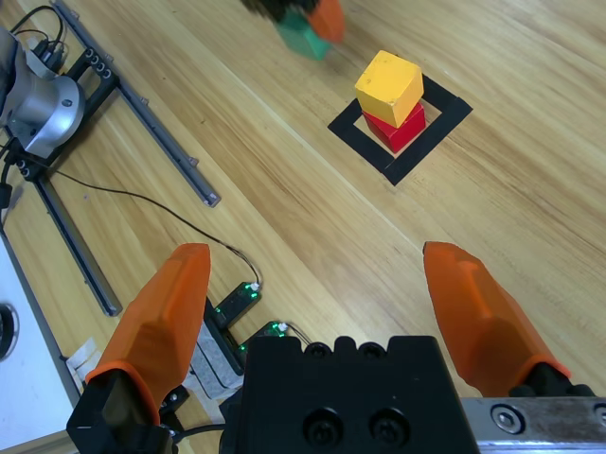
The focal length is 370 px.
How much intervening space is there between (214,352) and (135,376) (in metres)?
0.311

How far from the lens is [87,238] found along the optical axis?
50.4cm

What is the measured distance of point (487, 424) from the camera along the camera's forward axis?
0.073m

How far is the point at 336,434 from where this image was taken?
68mm

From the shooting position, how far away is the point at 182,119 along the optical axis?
0.480 m

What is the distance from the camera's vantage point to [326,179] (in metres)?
0.391

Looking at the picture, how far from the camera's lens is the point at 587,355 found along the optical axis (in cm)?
28.5

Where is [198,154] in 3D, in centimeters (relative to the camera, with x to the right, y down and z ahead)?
(-13.0, -10.0, 46.0)

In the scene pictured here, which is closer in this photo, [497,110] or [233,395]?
[497,110]

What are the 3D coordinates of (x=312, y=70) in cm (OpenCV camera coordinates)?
(1.2, -18.8, 42.2)

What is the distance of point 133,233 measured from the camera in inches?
18.71

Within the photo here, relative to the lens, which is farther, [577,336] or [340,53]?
[340,53]

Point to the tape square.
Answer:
[431,137]

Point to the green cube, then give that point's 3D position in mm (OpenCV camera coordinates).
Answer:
(300, 38), at (-2, -171, 320)

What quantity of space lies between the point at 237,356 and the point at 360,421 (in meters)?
0.335

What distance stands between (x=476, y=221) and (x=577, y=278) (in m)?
0.088

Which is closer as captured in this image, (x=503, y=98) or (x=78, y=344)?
(x=503, y=98)

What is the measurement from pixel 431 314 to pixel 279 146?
23.9 centimetres

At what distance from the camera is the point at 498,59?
349 mm
